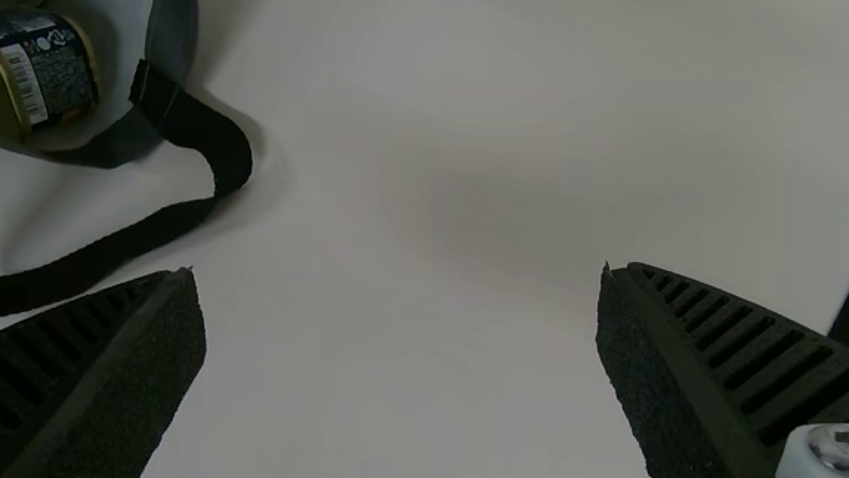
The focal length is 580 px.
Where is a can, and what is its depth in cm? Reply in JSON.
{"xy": [31, 61], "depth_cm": 26.6}
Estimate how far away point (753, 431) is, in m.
0.07
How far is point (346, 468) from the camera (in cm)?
23.6
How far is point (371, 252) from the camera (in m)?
0.26
